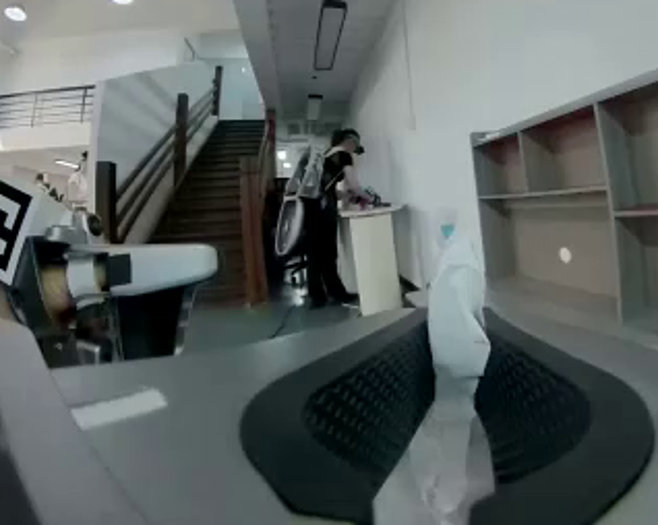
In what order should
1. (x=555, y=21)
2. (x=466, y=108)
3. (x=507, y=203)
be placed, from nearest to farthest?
(x=555, y=21)
(x=507, y=203)
(x=466, y=108)

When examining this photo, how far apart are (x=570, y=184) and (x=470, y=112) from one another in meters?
0.704

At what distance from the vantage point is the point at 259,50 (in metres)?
2.974

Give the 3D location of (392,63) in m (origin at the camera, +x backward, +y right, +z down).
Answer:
(-2.310, 0.440, -1.696)

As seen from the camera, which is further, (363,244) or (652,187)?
(363,244)

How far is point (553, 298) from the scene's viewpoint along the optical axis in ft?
2.614

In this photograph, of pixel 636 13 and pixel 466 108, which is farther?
pixel 466 108

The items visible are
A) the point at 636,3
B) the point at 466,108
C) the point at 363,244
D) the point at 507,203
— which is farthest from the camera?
the point at 363,244

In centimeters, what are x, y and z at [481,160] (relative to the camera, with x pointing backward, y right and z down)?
(-106.2, 57.3, -38.2)

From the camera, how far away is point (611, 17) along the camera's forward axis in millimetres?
393

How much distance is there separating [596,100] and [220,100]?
218.14 inches

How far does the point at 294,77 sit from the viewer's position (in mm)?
3877

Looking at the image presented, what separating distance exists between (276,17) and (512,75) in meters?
2.598

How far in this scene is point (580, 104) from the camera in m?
0.500

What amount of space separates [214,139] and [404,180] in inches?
139.02

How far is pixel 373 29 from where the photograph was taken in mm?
2602

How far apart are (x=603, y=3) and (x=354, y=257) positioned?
194.1 cm

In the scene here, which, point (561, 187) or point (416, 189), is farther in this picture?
point (416, 189)

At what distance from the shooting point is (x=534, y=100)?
0.787m

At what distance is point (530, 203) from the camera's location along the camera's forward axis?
3.062 feet

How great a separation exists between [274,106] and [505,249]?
4.447 metres

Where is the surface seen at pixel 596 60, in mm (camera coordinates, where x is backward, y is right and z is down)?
(-493, 685, -514)

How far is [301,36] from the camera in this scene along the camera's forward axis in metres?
2.818
